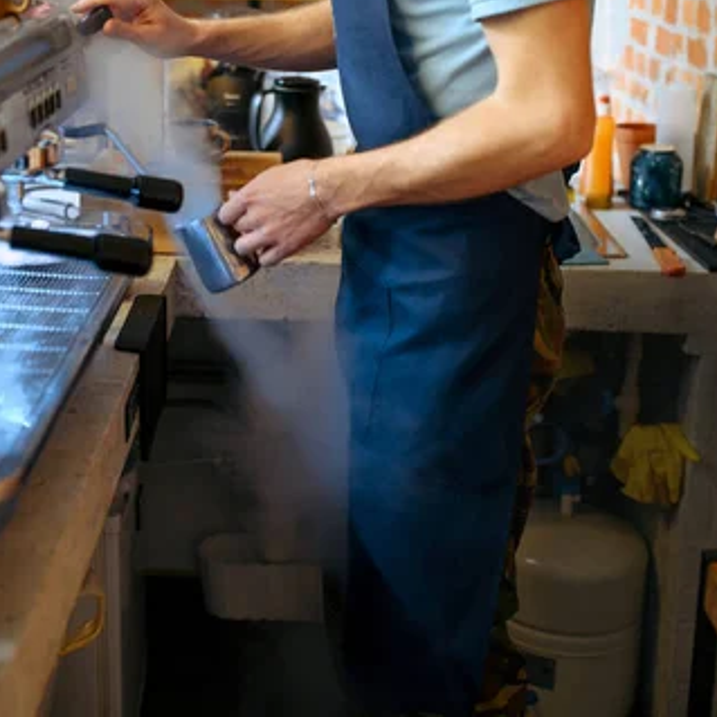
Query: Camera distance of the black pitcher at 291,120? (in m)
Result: About 4.158 metres from the camera.
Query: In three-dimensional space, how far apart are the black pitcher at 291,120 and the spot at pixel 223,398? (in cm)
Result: ~67.8 centimetres
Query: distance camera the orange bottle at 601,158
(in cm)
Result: The camera is 458.3 centimetres from the orange bottle at 601,158.
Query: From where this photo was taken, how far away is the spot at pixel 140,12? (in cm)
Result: It's 353.6 centimetres away.
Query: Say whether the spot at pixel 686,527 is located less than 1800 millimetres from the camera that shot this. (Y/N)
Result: N.
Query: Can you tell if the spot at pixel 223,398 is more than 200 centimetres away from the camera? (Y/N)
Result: Y.
